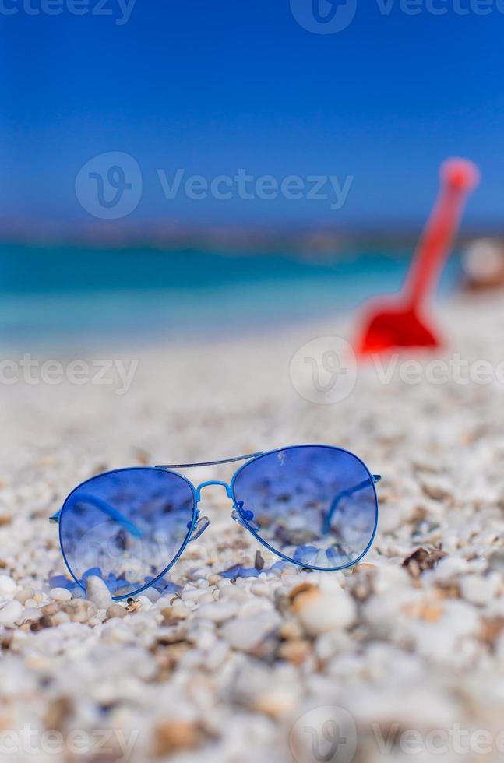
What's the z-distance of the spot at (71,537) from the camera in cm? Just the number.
36.8
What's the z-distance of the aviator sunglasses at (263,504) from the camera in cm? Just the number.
38.0
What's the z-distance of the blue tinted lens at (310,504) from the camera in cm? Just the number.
38.7
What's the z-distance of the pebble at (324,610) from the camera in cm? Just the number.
30.4
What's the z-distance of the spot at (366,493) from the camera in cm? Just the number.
37.6
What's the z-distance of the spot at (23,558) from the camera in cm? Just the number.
39.0
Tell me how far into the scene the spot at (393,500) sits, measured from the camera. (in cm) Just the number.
41.1
